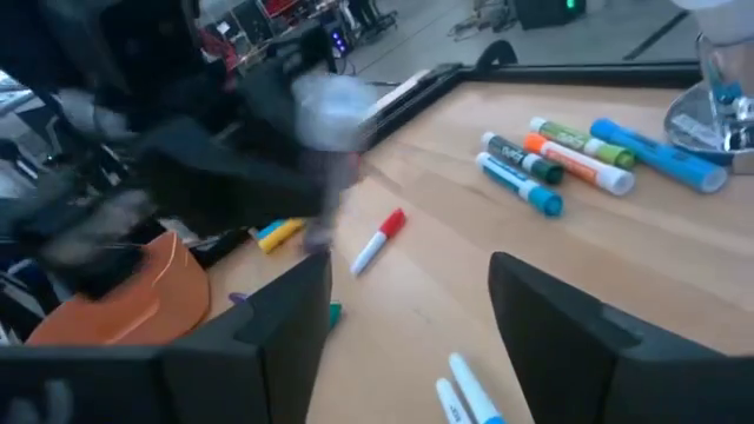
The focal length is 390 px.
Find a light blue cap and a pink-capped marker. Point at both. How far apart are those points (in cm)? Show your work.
Light blue cap: at (546, 200), depth ~ 30.4 cm
Pink-capped marker: at (394, 224), depth ~ 39.7 cm
Offset across the image ~ 11.8 cm
Depth offset = 39.7 - 30.4 = 9.3 cm
Total distance = sqrt(offset across the image**2 + depth offset**2) = sqrt(11.8**2 + 9.3**2) = 15.0 cm
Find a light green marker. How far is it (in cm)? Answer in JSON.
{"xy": [577, 140], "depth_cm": 34.3}
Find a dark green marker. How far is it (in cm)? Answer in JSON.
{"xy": [507, 151], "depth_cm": 38.8}
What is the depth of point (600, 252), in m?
0.260
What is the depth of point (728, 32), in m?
0.229
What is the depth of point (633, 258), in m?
0.245
